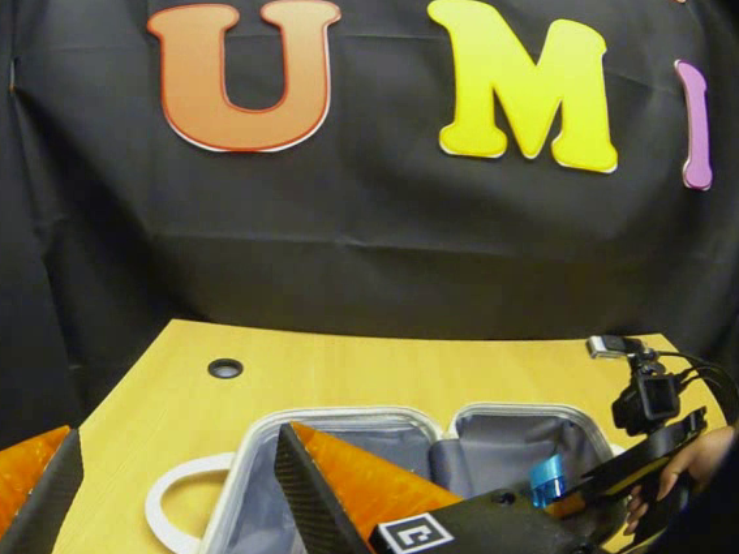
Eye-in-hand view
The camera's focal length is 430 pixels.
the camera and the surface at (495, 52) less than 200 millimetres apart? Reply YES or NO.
NO

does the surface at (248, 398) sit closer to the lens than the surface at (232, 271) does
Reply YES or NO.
YES

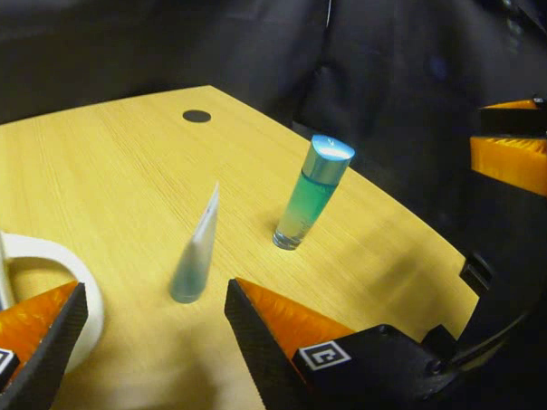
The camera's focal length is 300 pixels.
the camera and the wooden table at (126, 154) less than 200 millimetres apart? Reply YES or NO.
NO

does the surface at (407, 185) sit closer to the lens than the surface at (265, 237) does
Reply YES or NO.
NO

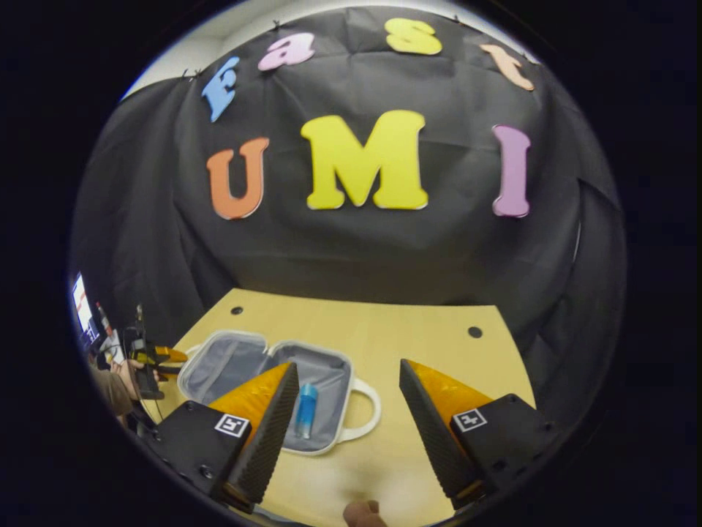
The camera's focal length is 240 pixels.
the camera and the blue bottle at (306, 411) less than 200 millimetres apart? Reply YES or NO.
NO

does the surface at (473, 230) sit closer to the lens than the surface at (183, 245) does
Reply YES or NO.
YES

